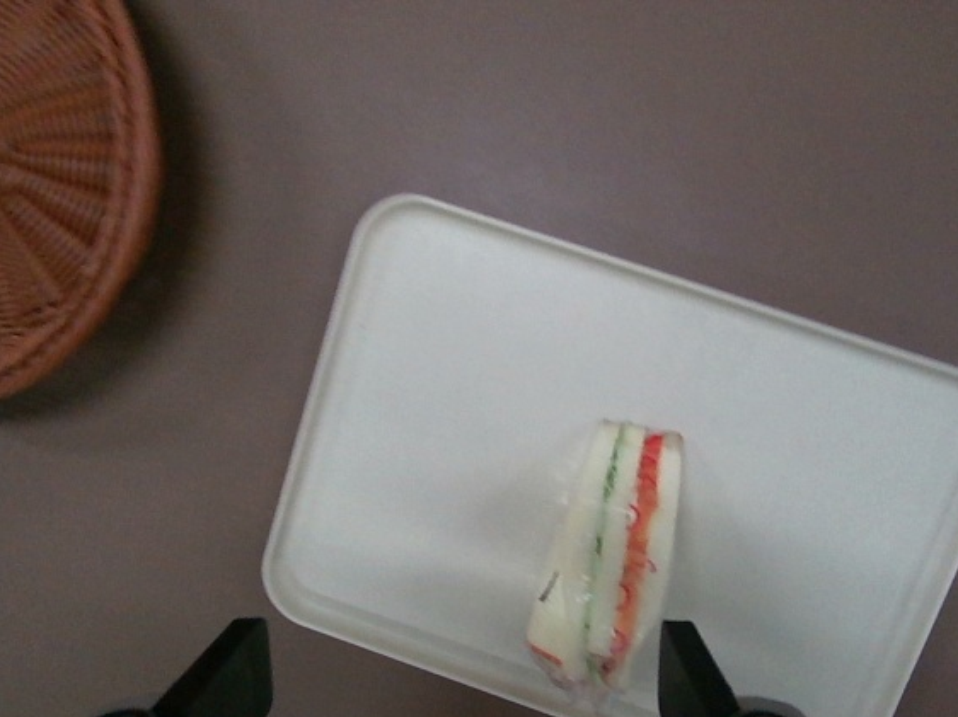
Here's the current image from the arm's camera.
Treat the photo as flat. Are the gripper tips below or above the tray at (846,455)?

In the photo, the gripper tips are below the tray at (846,455).

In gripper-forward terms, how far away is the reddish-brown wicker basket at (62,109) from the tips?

Something like 247 mm.

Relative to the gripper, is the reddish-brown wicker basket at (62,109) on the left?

yes

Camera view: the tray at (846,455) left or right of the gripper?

My answer: right.

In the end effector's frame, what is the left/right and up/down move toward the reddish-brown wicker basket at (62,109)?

It's 247 mm left and 190 mm up in the gripper's frame.

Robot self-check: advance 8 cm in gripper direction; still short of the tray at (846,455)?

yes

